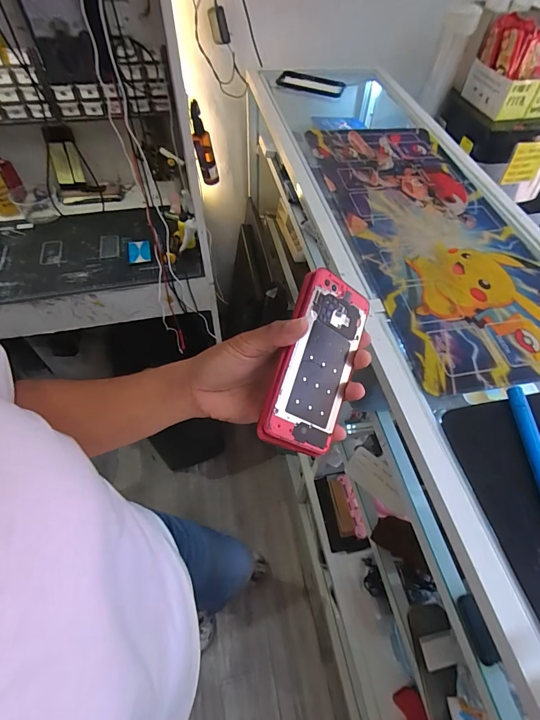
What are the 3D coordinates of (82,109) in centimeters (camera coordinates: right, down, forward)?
(-41.7, -56.0, 85.5)

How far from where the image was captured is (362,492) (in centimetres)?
85.0

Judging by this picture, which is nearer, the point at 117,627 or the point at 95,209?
the point at 117,627

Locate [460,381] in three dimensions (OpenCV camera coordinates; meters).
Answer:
(0.244, 0.027, 0.467)

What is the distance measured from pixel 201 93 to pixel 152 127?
16.4cm

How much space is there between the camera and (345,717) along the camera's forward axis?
41.31 inches

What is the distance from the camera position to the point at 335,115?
107.2cm

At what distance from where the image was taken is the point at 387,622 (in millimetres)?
928

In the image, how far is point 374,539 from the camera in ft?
2.532

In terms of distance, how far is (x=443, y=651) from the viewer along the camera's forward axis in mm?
668

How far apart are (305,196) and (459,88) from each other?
72.8cm

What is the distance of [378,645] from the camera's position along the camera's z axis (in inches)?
36.03

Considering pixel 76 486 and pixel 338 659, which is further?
pixel 338 659

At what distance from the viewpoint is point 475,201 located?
0.688 m

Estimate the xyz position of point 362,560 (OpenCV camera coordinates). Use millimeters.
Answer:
(254, 546, 1017)

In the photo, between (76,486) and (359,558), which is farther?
(359,558)

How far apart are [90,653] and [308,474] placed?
0.997 m

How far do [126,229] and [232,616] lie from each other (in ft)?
4.014

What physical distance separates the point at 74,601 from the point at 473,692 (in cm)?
76.2

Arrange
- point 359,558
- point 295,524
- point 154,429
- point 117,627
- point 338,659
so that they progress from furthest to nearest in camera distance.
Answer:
point 295,524 > point 338,659 > point 359,558 > point 154,429 > point 117,627

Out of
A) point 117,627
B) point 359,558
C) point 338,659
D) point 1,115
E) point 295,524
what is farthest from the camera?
point 295,524

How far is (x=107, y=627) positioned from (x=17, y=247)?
996mm

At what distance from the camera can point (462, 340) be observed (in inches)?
19.86
